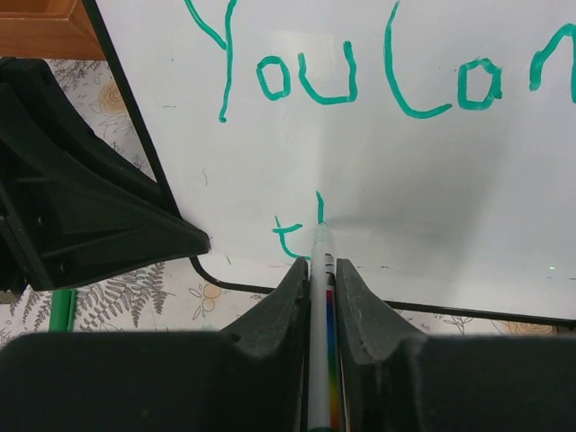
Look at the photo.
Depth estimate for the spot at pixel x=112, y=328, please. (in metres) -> 0.293 metres
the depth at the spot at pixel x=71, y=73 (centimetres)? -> 37.6 centimetres
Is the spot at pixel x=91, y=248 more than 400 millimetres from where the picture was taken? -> no
